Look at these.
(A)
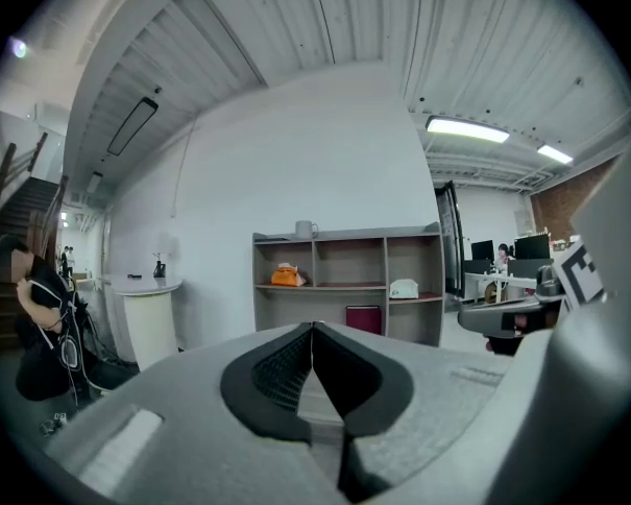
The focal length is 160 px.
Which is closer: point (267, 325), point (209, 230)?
point (267, 325)

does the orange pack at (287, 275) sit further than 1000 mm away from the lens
no

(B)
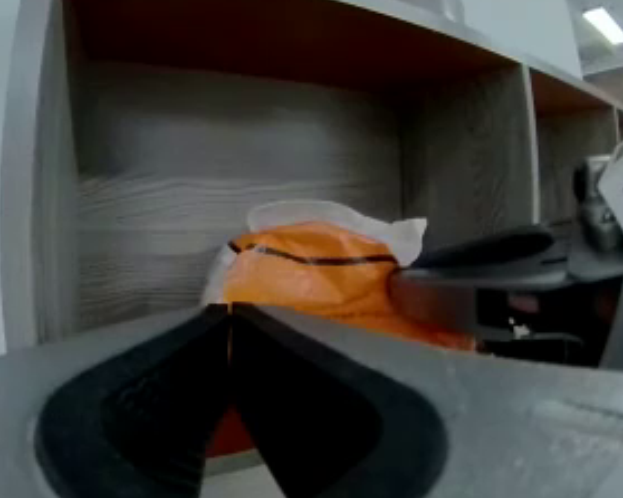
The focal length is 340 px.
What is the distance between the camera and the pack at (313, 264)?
about 183 mm

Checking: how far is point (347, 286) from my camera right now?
about 194 mm

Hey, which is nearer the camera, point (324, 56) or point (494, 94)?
point (324, 56)

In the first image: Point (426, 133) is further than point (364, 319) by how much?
about 749 mm

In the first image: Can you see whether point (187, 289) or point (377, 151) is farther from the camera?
point (187, 289)

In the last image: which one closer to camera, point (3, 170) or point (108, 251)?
point (3, 170)

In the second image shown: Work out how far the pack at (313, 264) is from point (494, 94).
about 203 mm

